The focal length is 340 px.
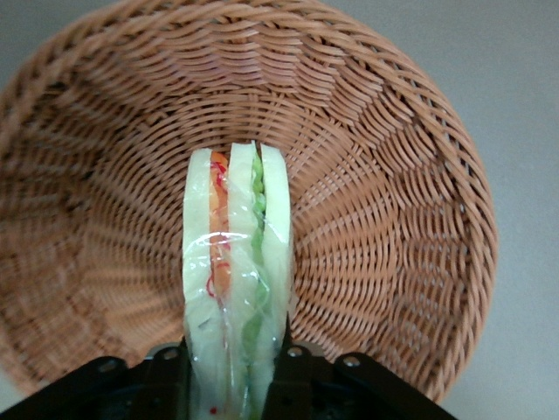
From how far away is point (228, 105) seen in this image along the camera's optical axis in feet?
0.671

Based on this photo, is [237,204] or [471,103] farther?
[471,103]

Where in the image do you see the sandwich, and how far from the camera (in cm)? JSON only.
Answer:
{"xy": [237, 253], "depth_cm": 12.9}

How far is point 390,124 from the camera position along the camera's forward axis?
0.183m

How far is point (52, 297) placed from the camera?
22.0 cm

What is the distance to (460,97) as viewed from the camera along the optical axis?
21.1 cm

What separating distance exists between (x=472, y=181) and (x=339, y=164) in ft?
0.243

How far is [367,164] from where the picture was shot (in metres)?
0.211

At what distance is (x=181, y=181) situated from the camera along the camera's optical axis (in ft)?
0.716

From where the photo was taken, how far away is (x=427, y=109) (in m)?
0.164

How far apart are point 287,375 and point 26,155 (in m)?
0.182

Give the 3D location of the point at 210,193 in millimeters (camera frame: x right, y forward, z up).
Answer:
(-29, 137, 8)

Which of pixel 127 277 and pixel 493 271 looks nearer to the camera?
pixel 493 271

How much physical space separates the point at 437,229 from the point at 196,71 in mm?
164

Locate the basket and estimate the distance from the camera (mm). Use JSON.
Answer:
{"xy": [393, 220], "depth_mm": 218}

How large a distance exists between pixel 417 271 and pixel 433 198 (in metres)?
0.052

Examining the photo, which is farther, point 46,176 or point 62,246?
point 62,246

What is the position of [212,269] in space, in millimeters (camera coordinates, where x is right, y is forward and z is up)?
(-26, 127, -20)

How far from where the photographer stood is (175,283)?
234 millimetres
